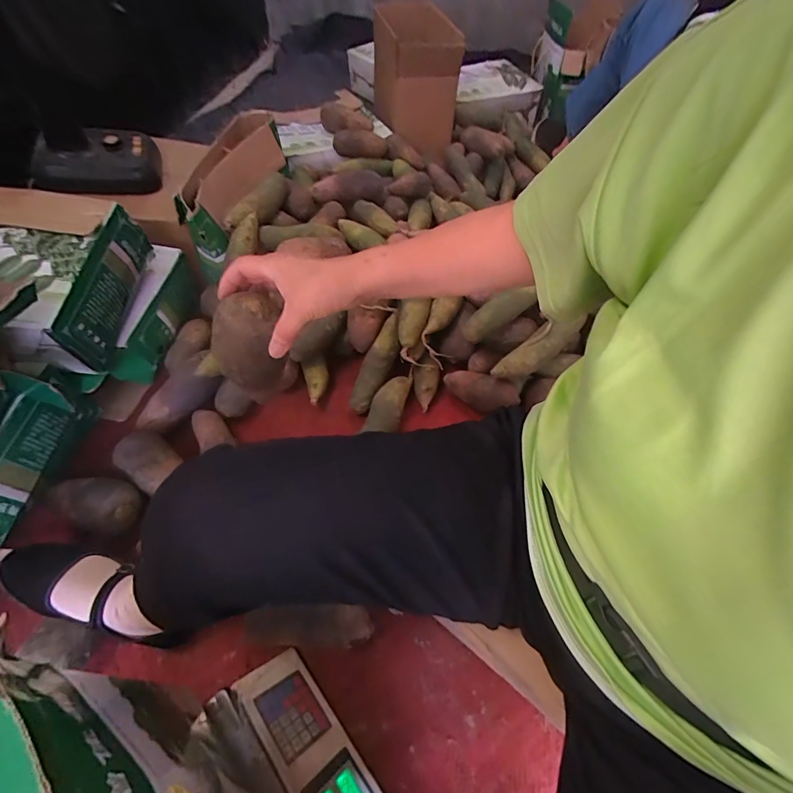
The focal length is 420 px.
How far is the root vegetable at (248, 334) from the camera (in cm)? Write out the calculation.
Opposite edges: (249, 290), (249, 391)
Real size ~ 10.5 cm
Size in pixels = 391 - 290 = 101 px
Distance = focal length * real size / size in pixels = 420 * 10.5 / 101 = 43.7 cm
